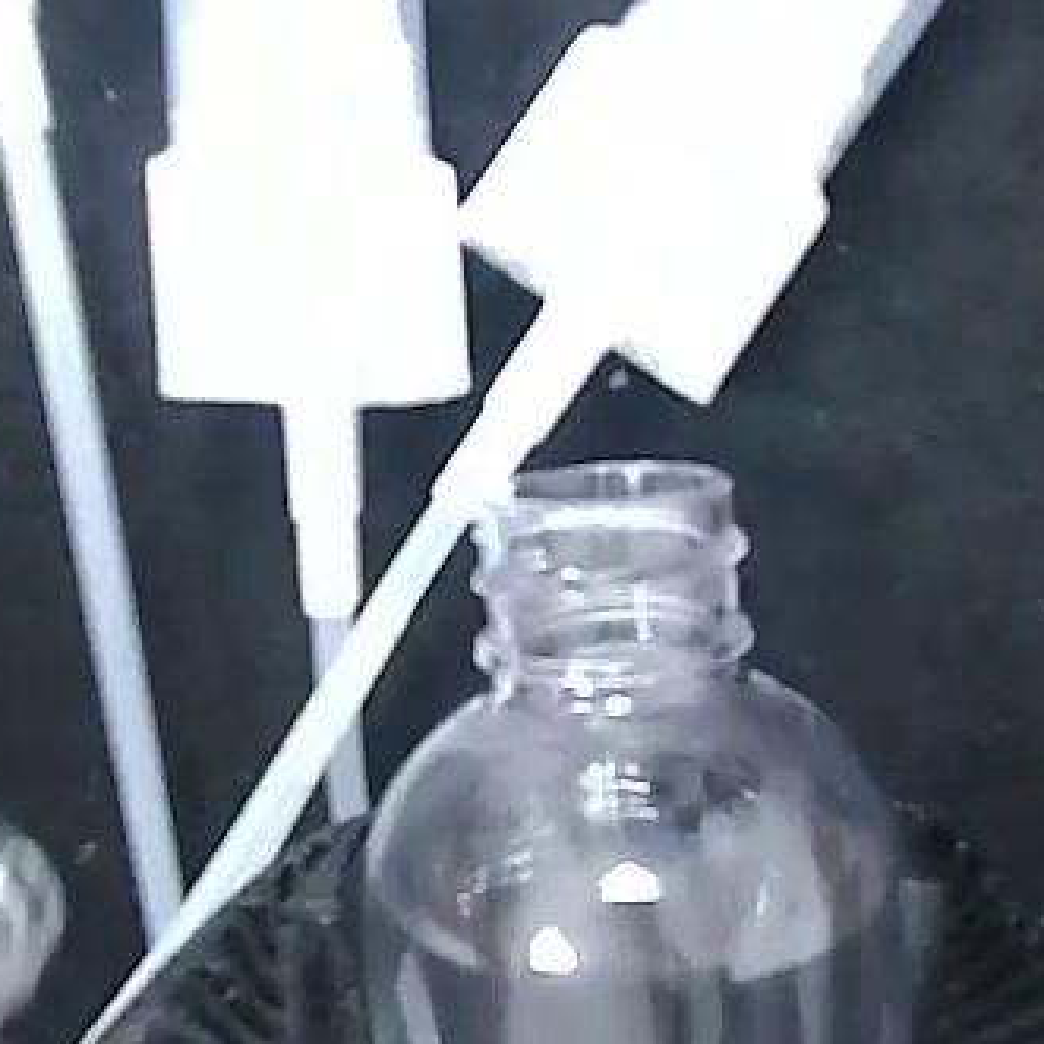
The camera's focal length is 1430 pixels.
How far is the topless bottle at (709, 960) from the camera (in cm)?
11.5
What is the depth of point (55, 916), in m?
0.133
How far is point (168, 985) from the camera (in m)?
0.107
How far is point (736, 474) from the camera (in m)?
0.125
